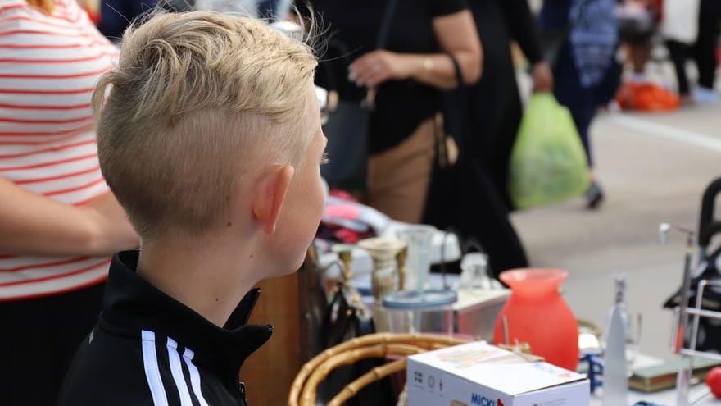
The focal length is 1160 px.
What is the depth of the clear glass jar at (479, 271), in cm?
242.8
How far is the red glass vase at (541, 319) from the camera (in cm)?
211.5
